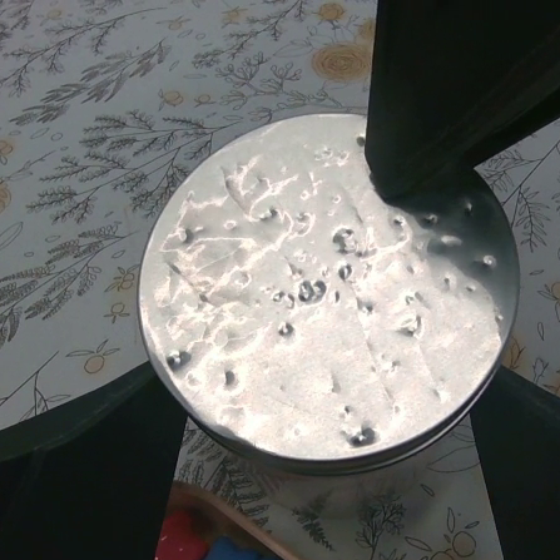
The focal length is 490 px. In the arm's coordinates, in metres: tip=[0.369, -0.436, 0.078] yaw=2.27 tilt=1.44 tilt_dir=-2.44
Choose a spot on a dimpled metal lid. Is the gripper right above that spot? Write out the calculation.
Dimpled metal lid: at (322, 320)
Going straight down, the gripper lands at: (328, 364)
Error right in the picture ≈ 0.000 m
Error up in the picture ≈ -0.013 m, after correcting for the viewing angle (in raw pixels, the point is above the landing spot)
Picture right, in the arm's axes = (cos(yaw), sin(yaw)) = (cos(2.27), sin(2.27)) = (-0.644, 0.765)
Picture up, in the arm's axes = (-sin(yaw), cos(yaw)) = (-0.765, -0.644)
Move = error right * picture right + error up * picture up = 0.000 * (-0.644, 0.765) + (-0.013) * (-0.765, -0.644) = (0.010, 0.008) m
Target = tip + move = (0.369, -0.436) + (0.010, 0.008) = (0.379, -0.428) m
Distance to move = sqrt(0.010^2 + 0.008^2) = 0.013 m
Lined up (within 0.02 m)? 0.013 < 0.02, so yes
